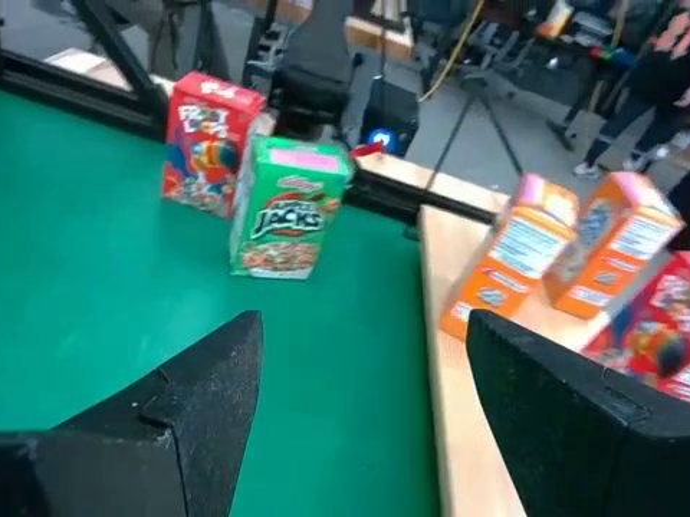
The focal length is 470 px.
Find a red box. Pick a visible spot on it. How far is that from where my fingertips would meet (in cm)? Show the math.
Where the fingertips would meet: at (376, 336), depth ≈ 10.9 cm
Red box: at (214, 108), depth ≈ 41.2 cm
Ahead = object depth - fingertip depth = 41.2 - 10.9 = 30.3 cm
Right of the fingertips ≈ -11.2 cm
Down from the fingertips ≈ -14.9 cm
Distance = √(ahead² + right² + down²) = √(30.3² + (-11.2)² + (-14.9)²) = 35.6 cm
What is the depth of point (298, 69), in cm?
48.5
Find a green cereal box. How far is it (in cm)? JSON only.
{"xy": [295, 174], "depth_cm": 35.8}
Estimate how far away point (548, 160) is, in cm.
357.8
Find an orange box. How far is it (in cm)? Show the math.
Location: (630, 223)
Edges: (551, 302), (656, 189)
Size in the image = √((656 - 551)² + (302 - 189)²) = 154 px
Real size ≈ 13.2 cm
Distance = focal length · real size / size in the image = 470 · 13.2 / 154 = 40.3 cm
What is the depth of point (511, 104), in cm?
439.9
